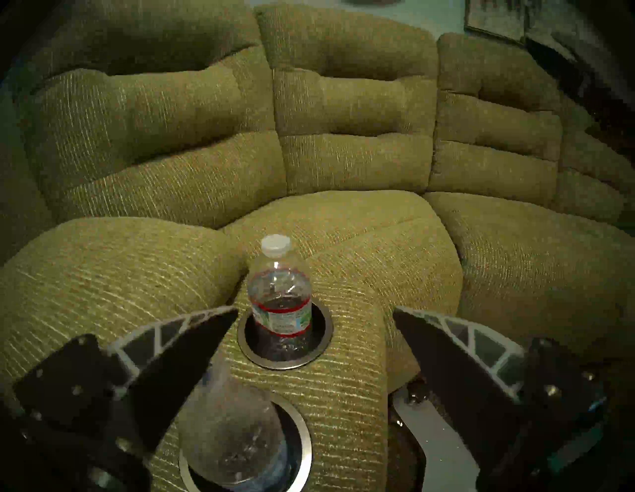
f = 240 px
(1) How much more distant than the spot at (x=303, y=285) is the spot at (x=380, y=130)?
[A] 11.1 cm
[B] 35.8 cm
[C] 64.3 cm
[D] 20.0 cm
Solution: [C]
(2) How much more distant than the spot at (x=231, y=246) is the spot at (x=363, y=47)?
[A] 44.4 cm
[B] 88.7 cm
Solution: [A]
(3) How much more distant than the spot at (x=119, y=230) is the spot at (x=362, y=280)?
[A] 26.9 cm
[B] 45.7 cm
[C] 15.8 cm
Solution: [C]
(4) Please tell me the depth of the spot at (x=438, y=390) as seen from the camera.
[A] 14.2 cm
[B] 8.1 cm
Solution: [B]
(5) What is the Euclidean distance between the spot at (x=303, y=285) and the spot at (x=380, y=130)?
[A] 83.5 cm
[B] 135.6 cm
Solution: [A]
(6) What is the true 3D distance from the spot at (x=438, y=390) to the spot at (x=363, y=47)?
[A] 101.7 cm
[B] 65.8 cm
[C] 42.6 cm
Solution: [A]
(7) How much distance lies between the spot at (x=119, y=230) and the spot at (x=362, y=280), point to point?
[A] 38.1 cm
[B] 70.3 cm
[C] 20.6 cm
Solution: [A]
